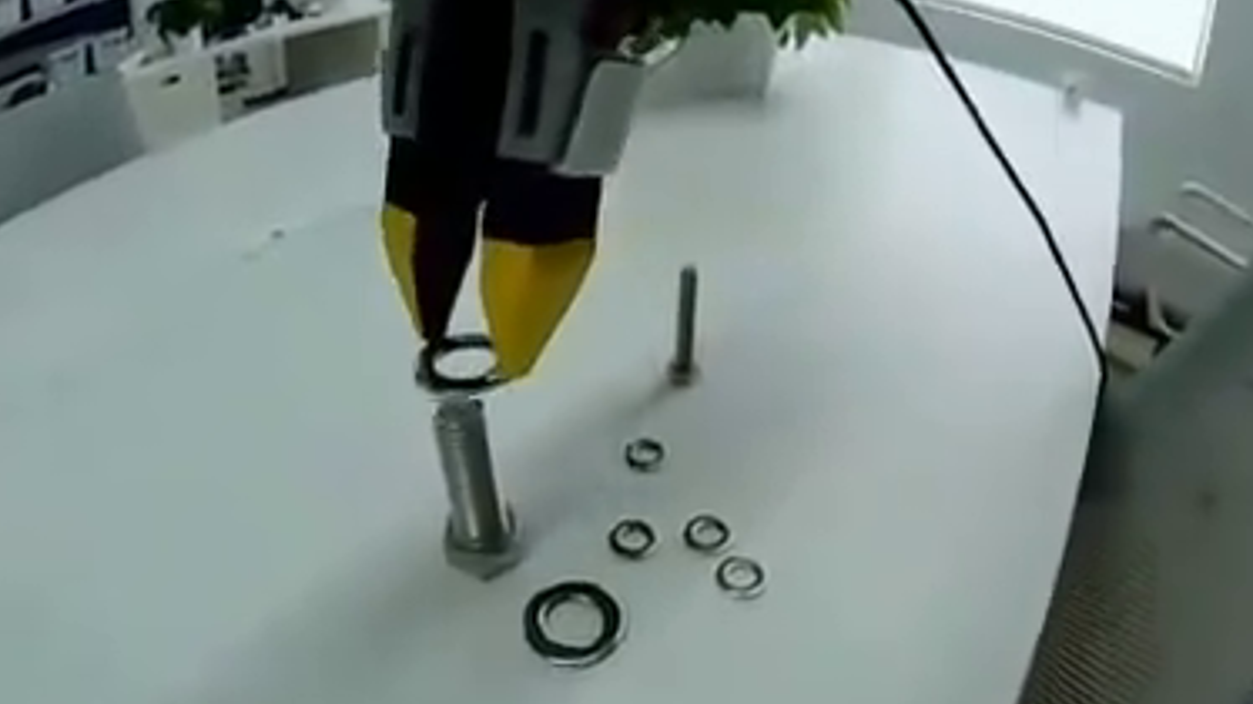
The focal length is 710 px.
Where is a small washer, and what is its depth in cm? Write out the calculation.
Position in the image: (557, 652)
Endpoints: (524, 625), (621, 625)
Size in pixels = 621 - 524 = 97 px
Physical size ~ 3.5 cm
Distance = focal length * physical size / size in pixels = 710 * 3.5 / 97 = 25.6 cm
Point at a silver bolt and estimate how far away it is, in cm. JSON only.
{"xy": [484, 528], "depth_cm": 25.3}
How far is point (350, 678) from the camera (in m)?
0.222
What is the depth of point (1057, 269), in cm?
53.3
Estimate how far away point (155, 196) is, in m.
0.626
